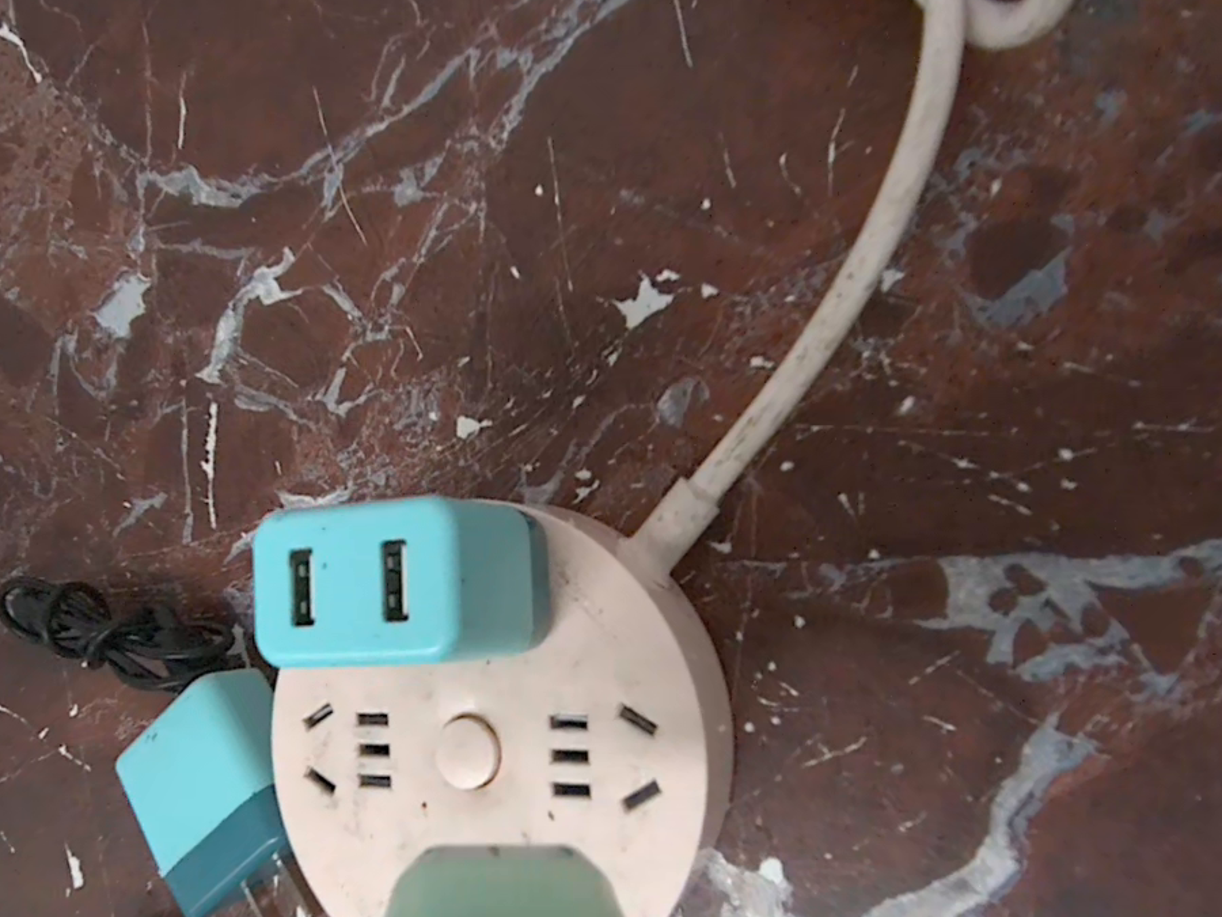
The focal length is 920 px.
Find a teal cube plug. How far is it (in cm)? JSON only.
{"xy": [198, 768], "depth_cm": 22.6}
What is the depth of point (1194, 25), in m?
0.170
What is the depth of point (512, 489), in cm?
22.3
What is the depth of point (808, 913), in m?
0.195
